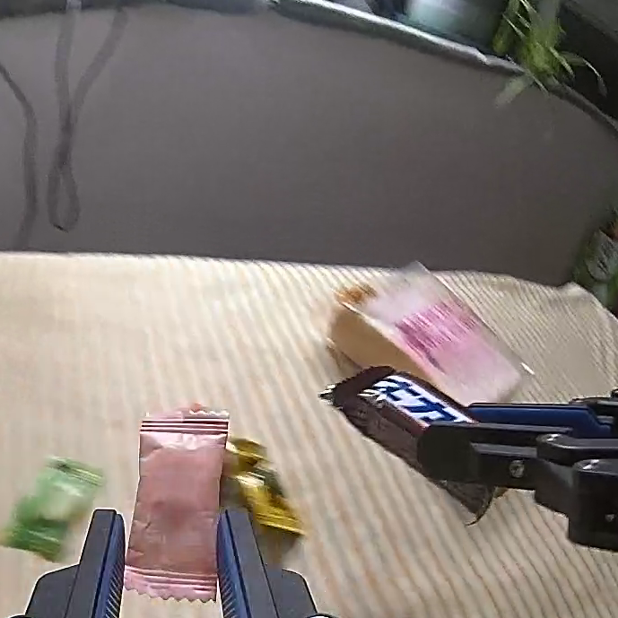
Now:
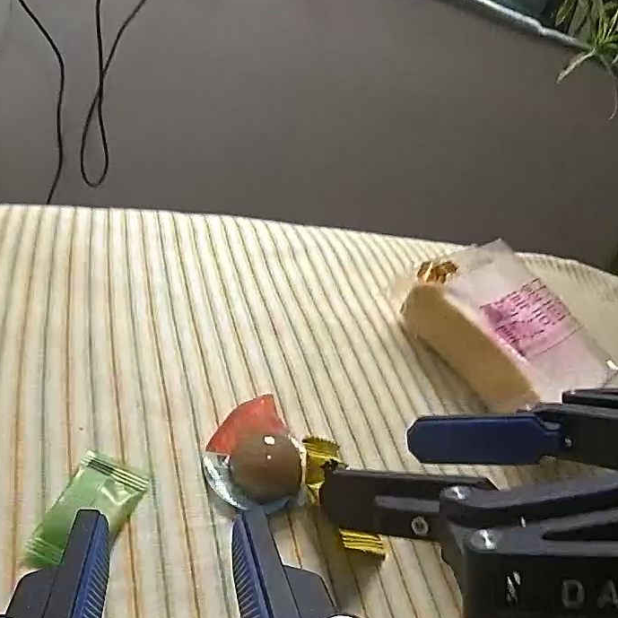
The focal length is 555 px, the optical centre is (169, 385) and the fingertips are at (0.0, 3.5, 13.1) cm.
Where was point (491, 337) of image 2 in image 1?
[405, 350]
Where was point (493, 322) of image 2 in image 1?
[407, 337]
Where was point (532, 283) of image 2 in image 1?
[448, 301]
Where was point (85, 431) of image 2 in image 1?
[51, 442]
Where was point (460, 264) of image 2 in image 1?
[378, 287]
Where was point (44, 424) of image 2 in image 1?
[17, 438]
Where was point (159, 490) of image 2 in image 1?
[112, 486]
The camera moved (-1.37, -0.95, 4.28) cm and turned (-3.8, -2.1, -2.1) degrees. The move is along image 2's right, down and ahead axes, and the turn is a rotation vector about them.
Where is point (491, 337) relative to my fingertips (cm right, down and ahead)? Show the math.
Match in image 1: (405, 350)
Lens distortion: too large to triangulate
Estimated depth ~ 22.7 cm
Right of the camera ~ 15.1 cm
Down from the camera ~ -2.2 cm
From the fingertips = (right, down, depth) - fingertips = (15.1, -2.2, 22.7) - (0.0, 3.5, 13.1) = (15.1, -5.7, 9.6) cm
If I closed now, would that point be between the fingertips? no
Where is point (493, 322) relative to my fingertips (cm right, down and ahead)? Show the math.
Match in image 1: (407, 337)
Lens distortion: too large to triangulate
Estimated depth ~ 23.2 cm
Right of the camera ~ 15.6 cm
Down from the camera ~ -3.0 cm
From the fingertips = (right, down, depth) - fingertips = (15.6, -3.0, 23.2) - (0.0, 3.5, 13.1) = (15.6, -6.5, 10.1) cm
If I closed now, would that point be between the fingertips? no
